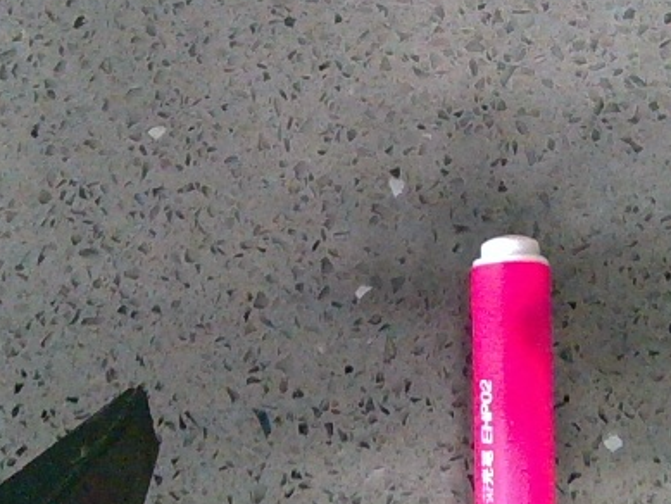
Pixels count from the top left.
[request] I'd like the distance from the camera to the pink pen seen at x=513, y=456. Answer in cm. Format: JSON
[reply] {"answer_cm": 12.1}
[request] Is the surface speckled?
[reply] Yes, it's speckled.
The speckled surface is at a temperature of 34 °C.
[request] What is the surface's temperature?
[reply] The speckled surface is at 34 °C.
[request] What's the range from the camera to point x=157, y=87, in cm? Format: JSON
[reply] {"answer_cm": 15.1}
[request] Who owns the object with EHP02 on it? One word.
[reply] Unknown
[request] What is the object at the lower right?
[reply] It is a pink highlighter pen with a white end.
